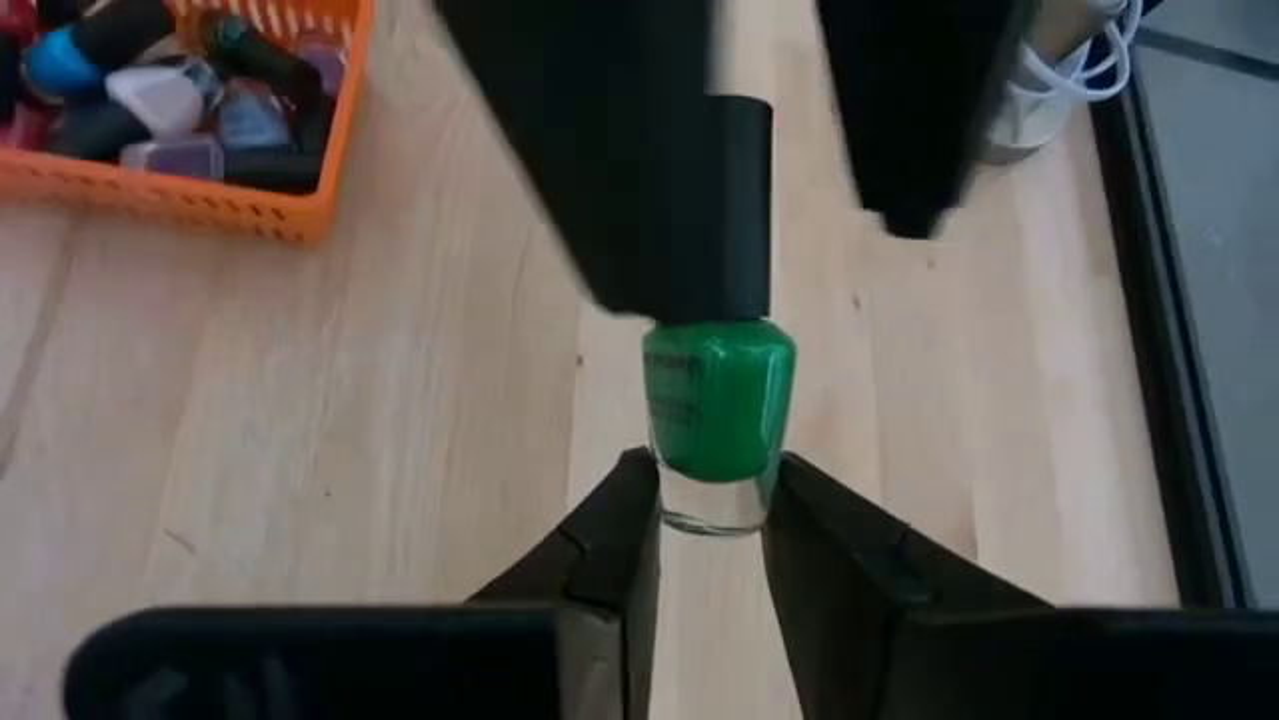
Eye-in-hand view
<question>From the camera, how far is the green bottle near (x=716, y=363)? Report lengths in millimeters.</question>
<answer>81 millimeters</answer>
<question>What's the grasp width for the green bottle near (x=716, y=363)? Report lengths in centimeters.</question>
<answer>1.8 centimeters</answer>
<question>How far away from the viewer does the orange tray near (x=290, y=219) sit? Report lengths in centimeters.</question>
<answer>22.0 centimeters</answer>
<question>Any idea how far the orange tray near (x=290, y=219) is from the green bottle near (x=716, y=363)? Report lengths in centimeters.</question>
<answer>19.7 centimeters</answer>
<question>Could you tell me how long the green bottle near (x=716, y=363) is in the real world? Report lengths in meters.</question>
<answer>0.028 meters</answer>
